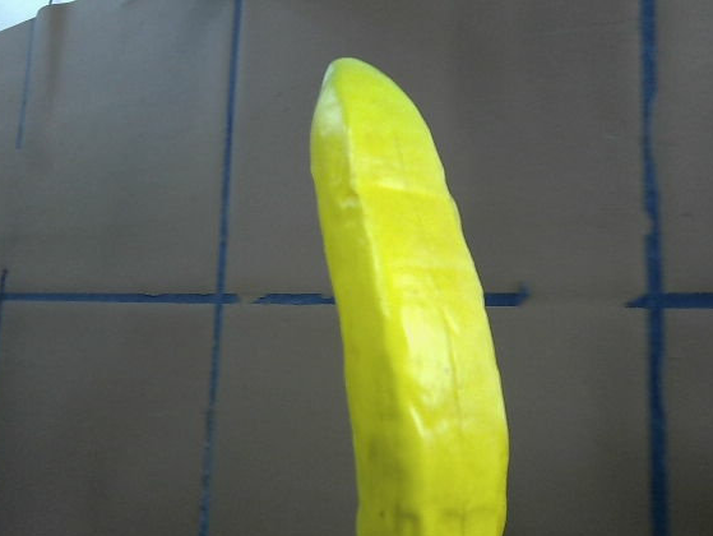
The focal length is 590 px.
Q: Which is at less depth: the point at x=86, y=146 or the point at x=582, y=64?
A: point at x=582, y=64
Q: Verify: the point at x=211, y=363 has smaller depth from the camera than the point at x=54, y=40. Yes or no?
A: Yes.
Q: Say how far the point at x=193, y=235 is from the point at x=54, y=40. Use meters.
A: 0.415
